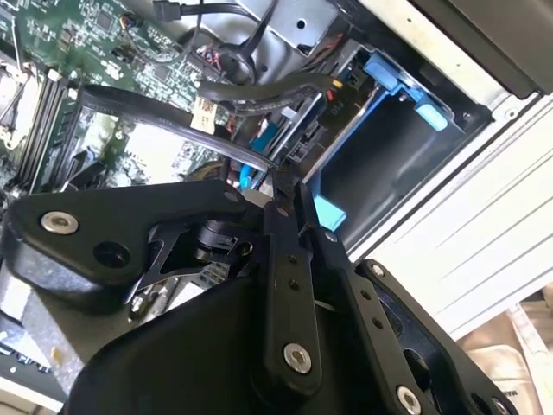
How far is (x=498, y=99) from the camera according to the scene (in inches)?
5.71

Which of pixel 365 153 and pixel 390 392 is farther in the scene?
pixel 365 153

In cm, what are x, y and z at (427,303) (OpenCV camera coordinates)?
(19.0, 12.2, 42.5)

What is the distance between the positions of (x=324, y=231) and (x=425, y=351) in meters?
0.050

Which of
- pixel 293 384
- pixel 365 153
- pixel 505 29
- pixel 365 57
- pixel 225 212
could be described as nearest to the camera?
pixel 293 384

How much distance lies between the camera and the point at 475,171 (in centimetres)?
33.6

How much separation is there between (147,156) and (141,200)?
26.7 cm

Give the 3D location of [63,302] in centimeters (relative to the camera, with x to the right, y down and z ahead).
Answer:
(-4.1, 1.8, 6.5)

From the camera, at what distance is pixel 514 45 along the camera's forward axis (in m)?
0.133

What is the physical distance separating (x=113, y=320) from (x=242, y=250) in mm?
48

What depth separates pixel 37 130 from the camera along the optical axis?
1.073ft

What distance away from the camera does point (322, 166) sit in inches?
7.92

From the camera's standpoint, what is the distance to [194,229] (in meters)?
0.101

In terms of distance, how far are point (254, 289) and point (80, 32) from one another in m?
0.311

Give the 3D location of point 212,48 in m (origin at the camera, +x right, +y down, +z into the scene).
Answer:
(-0.052, -0.130, 0.280)

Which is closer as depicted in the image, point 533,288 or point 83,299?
point 83,299

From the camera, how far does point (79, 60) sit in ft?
0.990

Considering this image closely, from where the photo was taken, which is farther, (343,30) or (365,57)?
(343,30)

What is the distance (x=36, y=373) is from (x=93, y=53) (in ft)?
1.006

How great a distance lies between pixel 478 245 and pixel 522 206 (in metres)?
0.060

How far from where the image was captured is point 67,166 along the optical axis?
1.133ft

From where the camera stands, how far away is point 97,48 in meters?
0.295

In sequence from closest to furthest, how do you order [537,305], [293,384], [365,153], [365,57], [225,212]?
[293,384] → [225,212] → [365,57] → [365,153] → [537,305]
